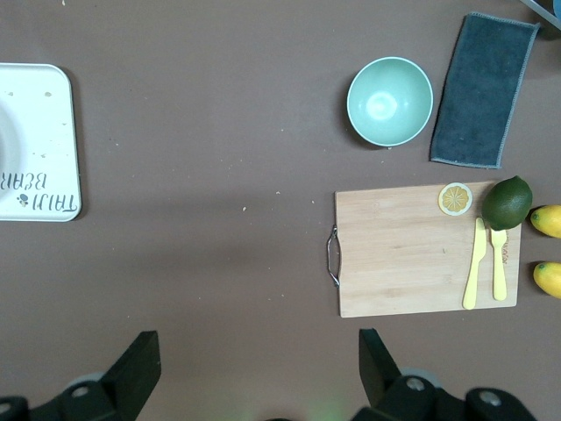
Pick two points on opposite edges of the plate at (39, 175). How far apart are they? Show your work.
Actual size ≈ 26.6 cm
Edge pixels: (40, 64), (40, 220)
Apparent size = 220 − 64 = 156 px
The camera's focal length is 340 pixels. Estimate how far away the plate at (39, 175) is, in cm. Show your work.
Depth = focal length × actual size ÷ apparent size = 340 × 26.6 ÷ 156 = 58.0 cm
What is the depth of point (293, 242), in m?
0.616
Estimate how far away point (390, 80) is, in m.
0.543
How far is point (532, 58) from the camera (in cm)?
55.4
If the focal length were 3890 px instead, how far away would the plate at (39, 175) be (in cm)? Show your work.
Depth = focal length × actual size ÷ apparent size = 3890 × 26.6 ÷ 156 = 663.3 cm
